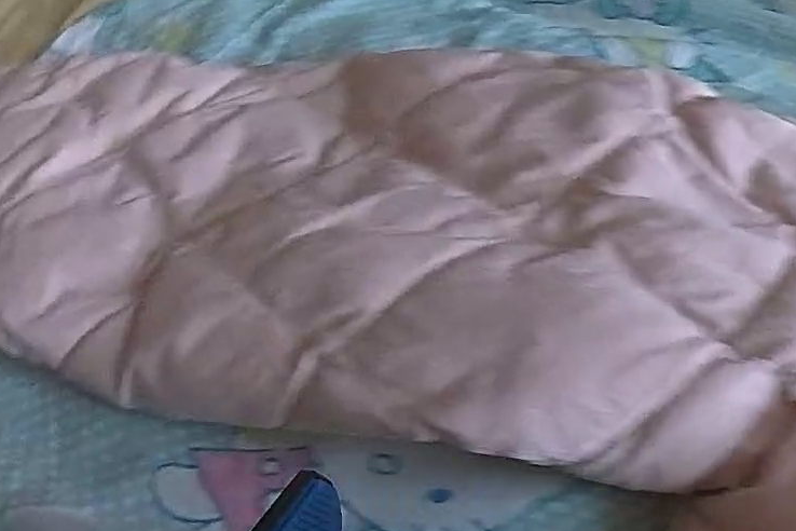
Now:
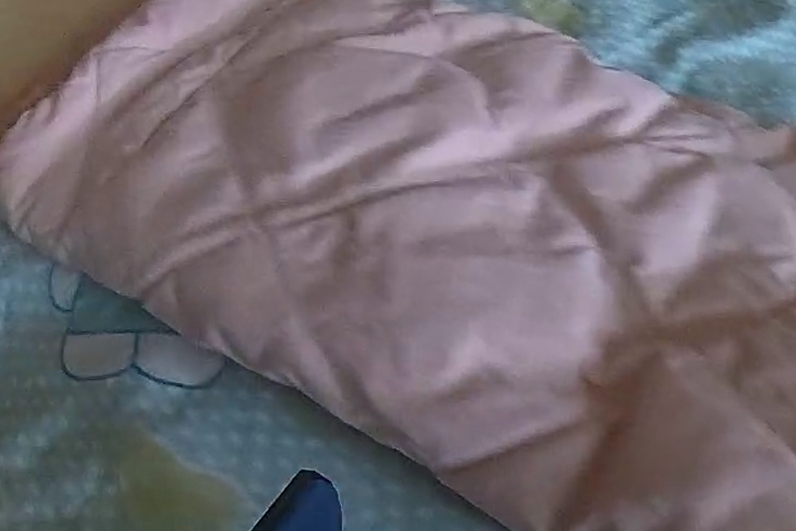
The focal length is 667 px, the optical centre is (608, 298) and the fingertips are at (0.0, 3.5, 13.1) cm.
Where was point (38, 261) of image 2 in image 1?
out of view
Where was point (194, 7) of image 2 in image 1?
out of view
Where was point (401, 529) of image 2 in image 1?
[56, 421]
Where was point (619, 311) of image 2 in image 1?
[162, 230]
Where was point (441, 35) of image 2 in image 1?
[71, 83]
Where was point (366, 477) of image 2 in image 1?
[37, 393]
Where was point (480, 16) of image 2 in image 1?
[97, 61]
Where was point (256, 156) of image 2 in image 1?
out of view
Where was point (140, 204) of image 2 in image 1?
out of view
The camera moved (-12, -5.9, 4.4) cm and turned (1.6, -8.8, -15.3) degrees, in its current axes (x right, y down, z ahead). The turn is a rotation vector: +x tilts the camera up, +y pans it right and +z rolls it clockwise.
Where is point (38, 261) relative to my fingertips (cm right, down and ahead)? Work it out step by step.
Same point in image 1: out of view, so can't triangulate
Depth ≈ 16.5 cm
Right of the camera ≈ -19.5 cm
Down from the camera ≈ -1.3 cm
From the fingertips = (right, down, depth) - fingertips = (-19.5, -1.3, 16.5) - (0.0, 3.5, 13.1) = (-19.5, -4.8, 3.4) cm
Between the fingers? no
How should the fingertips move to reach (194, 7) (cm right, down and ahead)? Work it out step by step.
Same point in image 1: out of view, so can't triangulate
Depth ≈ 20.9 cm
Right of the camera ≈ -16.5 cm
Down from the camera ≈ -11.6 cm
From the fingertips = (right, down, depth) - fingertips = (-16.5, -11.6, 20.9) - (0.0, 3.5, 13.1) = (-16.5, -15.1, 7.8) cm
Between the fingers? no
